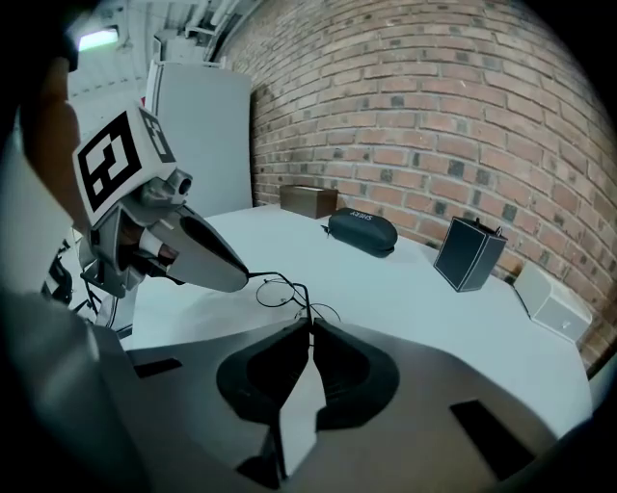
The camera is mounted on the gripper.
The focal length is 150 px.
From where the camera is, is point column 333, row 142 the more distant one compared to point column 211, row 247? yes
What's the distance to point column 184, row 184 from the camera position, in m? 0.110 m
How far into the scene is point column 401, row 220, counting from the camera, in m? 0.415 m
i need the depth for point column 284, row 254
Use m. 0.288 m
